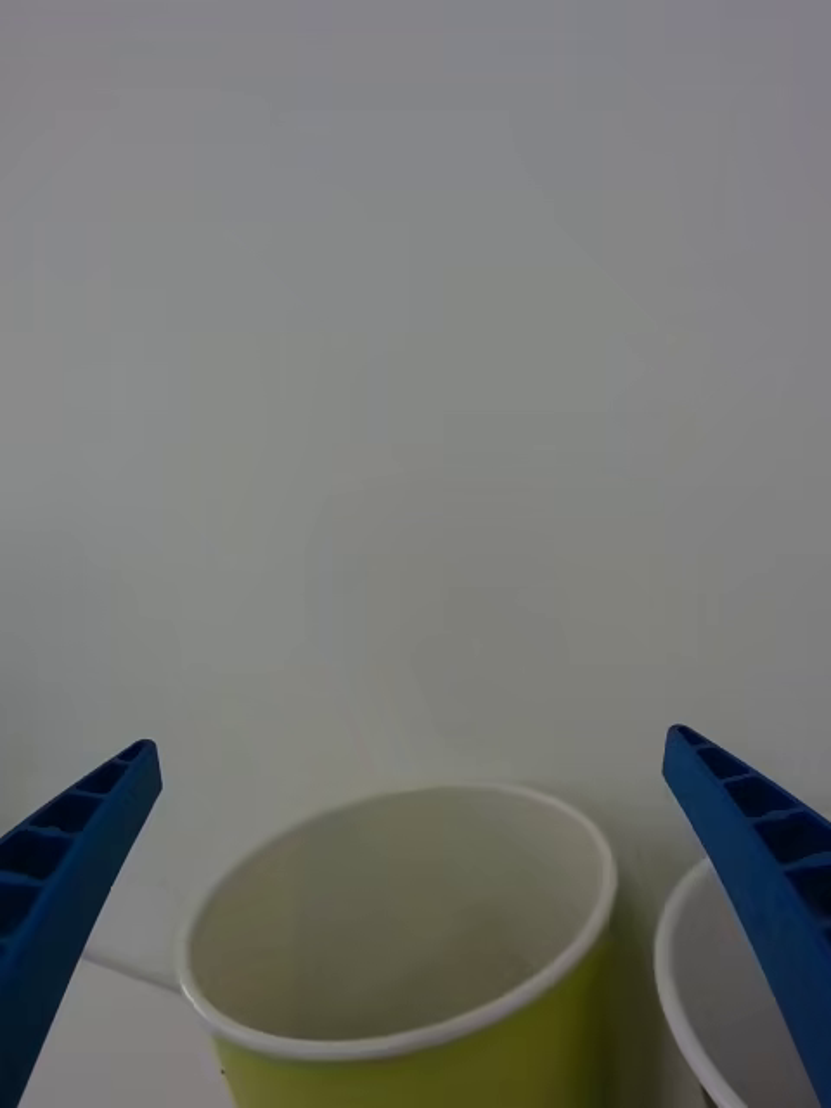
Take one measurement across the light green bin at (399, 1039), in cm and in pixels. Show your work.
Actual size ≈ 18.9 cm
Edges: (184, 946), (605, 946)
Size in pixels = 605 - 184 = 421 px
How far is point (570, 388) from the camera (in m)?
0.342
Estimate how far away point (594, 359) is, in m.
0.334
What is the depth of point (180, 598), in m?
0.515
